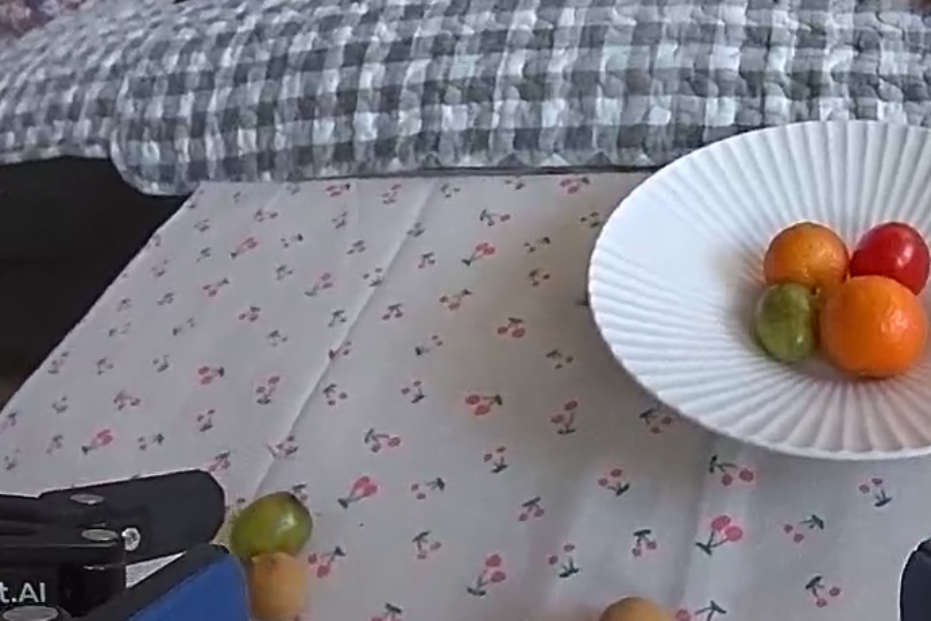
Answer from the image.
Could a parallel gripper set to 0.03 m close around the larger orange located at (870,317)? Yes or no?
No
